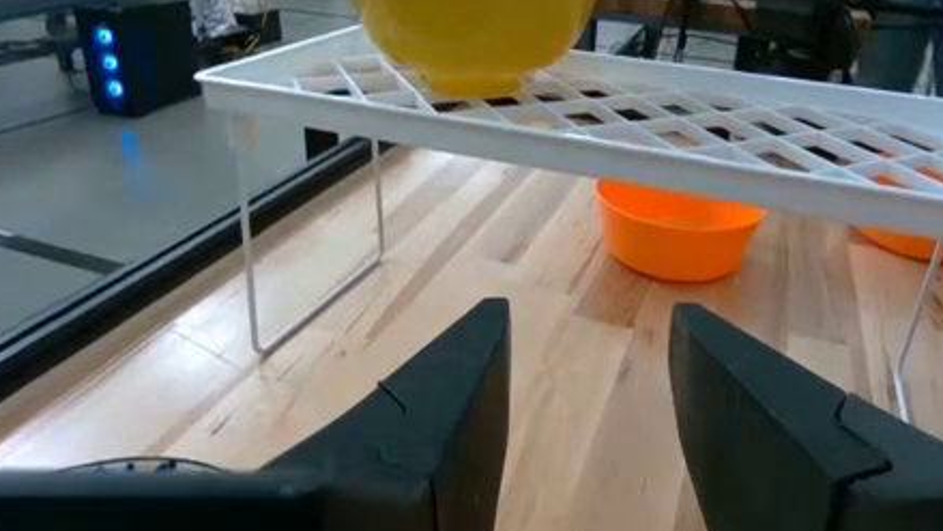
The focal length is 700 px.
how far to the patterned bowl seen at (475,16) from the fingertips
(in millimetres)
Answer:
198 mm.
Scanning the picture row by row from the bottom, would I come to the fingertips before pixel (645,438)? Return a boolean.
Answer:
False.
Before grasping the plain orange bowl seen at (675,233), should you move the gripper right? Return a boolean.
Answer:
true
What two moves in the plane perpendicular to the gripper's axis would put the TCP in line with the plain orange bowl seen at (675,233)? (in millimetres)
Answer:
The gripper should go 74 mm right and 104 mm down.
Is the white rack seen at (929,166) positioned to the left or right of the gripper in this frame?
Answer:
My answer: right.
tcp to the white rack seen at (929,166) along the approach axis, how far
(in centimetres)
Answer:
17.2 cm forward.
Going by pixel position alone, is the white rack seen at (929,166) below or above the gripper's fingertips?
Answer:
The white rack seen at (929,166) appears above the gripper's fingertips in the shot.
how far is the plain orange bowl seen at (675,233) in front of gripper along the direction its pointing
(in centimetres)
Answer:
About 31.4 cm along the axis.
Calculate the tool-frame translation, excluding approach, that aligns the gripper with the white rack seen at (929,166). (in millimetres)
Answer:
To center the white rack seen at (929,166) on the tool axis, the gripper moves 145 mm right and 20 mm down.
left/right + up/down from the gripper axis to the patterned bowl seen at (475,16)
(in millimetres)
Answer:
In the end effector's frame, pointing the fingers straight at the patterned bowl seen at (475,16) calls for a shift of 37 mm left and 36 mm up.
